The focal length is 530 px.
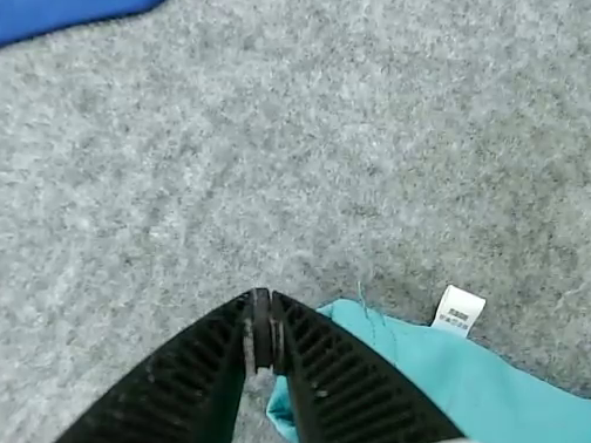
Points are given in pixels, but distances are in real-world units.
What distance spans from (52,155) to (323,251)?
85mm

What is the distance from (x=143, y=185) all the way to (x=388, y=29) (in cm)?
9.1

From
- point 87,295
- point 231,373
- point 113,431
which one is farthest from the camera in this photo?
point 87,295

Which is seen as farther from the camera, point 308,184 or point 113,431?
point 308,184

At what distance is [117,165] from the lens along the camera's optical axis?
0.517 ft

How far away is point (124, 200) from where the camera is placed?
158 millimetres

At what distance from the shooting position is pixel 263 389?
0.164 meters

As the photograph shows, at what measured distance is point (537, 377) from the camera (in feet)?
0.578

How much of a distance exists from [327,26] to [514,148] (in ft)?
0.237

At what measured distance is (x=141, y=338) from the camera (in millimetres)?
159

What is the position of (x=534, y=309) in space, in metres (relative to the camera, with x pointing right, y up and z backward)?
(0.078, -0.029, -0.176)

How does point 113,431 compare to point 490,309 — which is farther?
point 490,309

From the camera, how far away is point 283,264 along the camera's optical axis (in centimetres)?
16.4

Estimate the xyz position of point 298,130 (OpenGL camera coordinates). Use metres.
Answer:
(0.001, 0.028, -0.165)

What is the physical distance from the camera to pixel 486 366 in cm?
16.0

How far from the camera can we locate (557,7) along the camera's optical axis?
178mm

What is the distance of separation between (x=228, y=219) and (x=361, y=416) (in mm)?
87

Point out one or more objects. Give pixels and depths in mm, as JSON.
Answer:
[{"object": "small white sewn-in label", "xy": [457, 309], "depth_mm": 172}]
